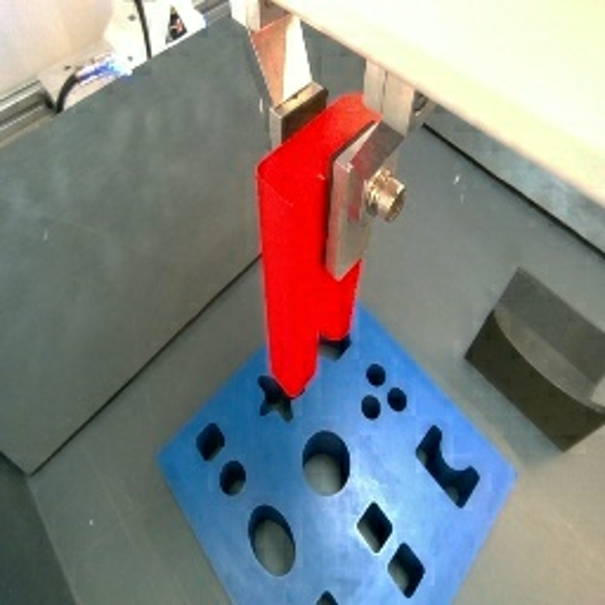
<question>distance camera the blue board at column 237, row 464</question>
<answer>13.1 in</answer>
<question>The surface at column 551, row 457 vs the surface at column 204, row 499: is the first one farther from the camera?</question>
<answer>Yes</answer>
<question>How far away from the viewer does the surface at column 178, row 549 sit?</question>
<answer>13.4 in</answer>
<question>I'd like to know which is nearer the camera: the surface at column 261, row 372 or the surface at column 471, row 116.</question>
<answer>The surface at column 471, row 116</answer>
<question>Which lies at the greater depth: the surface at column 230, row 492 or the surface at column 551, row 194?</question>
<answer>The surface at column 551, row 194</answer>
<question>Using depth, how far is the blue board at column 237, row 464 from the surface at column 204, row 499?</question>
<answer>1.4 in</answer>
